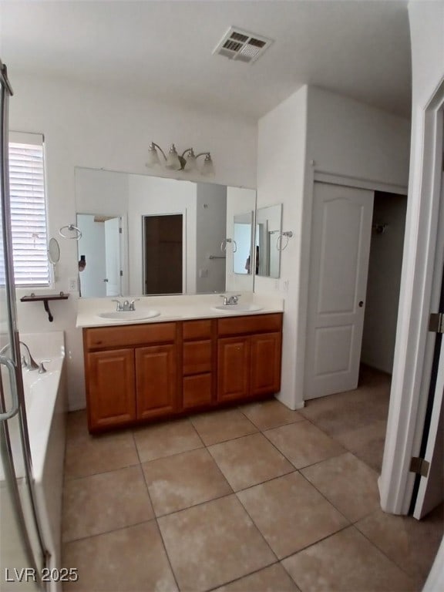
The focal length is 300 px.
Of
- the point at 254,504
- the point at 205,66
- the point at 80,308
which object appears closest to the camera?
the point at 254,504

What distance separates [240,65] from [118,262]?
178 cm

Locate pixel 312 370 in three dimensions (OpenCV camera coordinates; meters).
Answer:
(0.85, 0.70, 2.83)

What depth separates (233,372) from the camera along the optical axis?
265 cm

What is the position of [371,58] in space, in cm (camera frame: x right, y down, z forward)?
(101, -160, 203)

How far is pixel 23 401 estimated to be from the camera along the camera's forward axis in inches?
42.7

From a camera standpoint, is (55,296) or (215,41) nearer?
(215,41)

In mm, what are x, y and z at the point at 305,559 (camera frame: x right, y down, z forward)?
(383, 1204, 1382)

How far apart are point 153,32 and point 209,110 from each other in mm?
1016

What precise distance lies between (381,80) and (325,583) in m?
3.12

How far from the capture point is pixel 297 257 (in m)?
2.56

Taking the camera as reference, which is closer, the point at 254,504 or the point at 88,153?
the point at 254,504

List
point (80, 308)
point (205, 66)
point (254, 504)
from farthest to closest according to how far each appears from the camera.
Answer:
1. point (80, 308)
2. point (205, 66)
3. point (254, 504)

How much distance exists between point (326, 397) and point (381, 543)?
4.94 ft

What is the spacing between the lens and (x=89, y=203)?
99.6 inches

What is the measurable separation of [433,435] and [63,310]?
104 inches

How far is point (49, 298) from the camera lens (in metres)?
2.36

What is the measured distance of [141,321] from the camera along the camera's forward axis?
7.43 feet

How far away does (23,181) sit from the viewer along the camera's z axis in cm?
237

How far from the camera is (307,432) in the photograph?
2.35 metres

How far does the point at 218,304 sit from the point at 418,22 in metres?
2.34

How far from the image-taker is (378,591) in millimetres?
1250

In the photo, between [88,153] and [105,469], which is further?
[88,153]
